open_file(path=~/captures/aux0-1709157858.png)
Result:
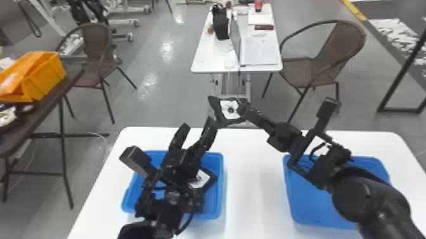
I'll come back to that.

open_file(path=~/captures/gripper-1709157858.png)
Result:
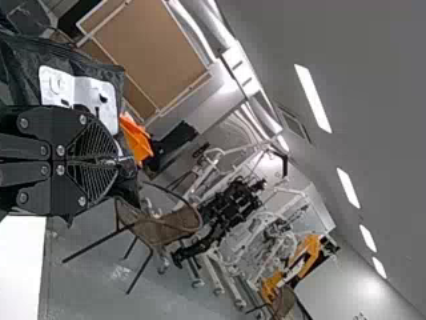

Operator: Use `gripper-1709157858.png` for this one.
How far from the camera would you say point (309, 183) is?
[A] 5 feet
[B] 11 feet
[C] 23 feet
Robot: C
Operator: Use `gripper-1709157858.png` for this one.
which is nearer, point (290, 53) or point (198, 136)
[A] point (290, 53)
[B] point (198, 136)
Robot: A
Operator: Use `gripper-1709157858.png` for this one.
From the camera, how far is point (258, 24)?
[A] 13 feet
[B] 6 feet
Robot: A
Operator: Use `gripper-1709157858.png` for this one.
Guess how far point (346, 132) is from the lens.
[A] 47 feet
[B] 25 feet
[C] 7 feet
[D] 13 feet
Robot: D
